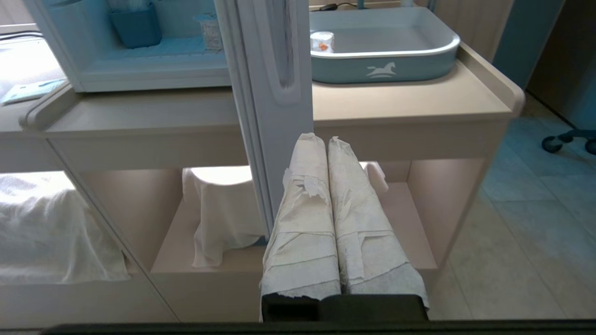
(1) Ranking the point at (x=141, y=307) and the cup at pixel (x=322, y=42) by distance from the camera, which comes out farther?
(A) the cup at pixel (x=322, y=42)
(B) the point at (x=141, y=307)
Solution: (B)
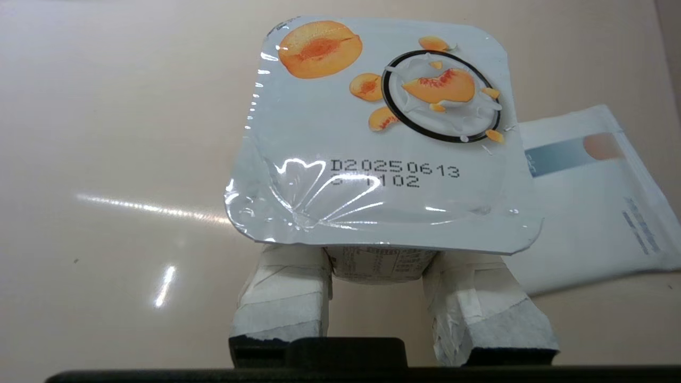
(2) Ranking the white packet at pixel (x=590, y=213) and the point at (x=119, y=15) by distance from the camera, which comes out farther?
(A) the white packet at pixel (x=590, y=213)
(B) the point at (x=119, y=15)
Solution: (B)
